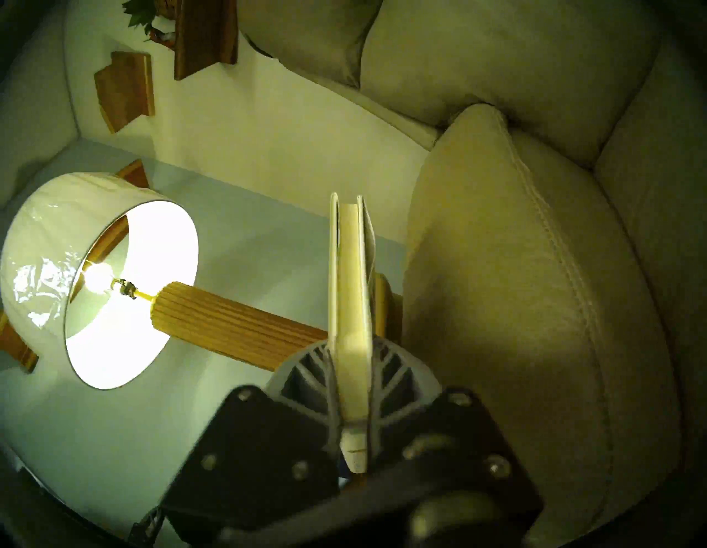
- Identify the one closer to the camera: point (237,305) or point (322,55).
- point (322,55)
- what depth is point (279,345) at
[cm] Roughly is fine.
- approx. 55 cm
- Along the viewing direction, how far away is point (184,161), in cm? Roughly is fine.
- approx. 129 cm
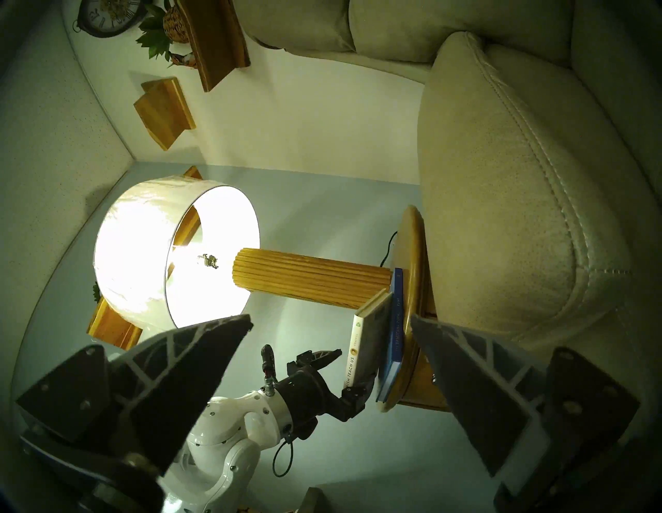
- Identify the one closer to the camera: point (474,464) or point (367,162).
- point (474,464)
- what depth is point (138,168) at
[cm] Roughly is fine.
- approx. 164 cm
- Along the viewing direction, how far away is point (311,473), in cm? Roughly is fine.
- approx. 69 cm
